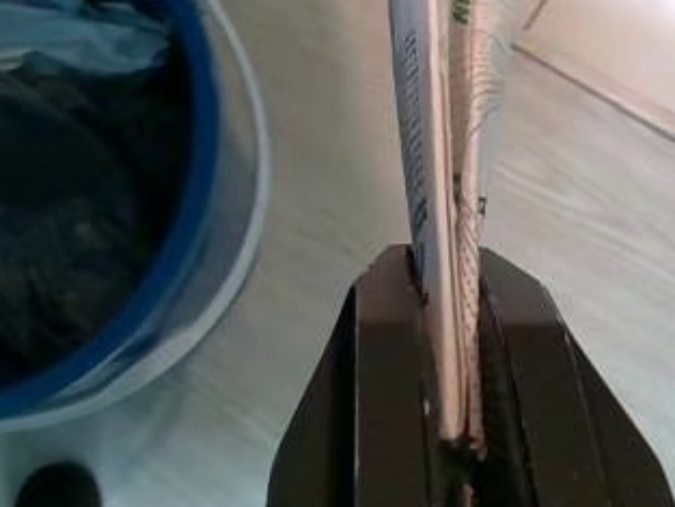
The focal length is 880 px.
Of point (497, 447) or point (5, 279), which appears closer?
point (497, 447)

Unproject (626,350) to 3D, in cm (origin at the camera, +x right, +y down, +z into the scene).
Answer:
(22.1, 7.3, 66.5)

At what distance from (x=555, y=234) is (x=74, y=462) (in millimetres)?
417

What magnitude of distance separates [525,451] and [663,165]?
26.11 inches

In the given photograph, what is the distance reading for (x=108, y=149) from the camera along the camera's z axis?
57.1cm

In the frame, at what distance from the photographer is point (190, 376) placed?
2.274ft

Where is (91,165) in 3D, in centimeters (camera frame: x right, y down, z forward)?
(-16.1, -5.9, 57.1)

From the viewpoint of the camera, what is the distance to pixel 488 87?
9.3cm

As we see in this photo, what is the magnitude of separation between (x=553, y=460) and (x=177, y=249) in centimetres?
38.9

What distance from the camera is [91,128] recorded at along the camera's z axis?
0.570 metres

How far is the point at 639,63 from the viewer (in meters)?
0.696

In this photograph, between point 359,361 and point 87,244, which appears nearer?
point 359,361

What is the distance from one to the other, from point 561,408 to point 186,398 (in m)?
0.638

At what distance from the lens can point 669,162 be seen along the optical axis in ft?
2.243

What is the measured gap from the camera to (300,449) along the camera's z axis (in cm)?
7.7

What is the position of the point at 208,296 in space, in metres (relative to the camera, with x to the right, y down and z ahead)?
(-0.081, 0.026, 0.554)

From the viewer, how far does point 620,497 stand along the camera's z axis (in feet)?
0.237

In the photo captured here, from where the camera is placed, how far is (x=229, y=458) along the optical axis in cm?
68.3

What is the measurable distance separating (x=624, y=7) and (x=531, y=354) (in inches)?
27.47
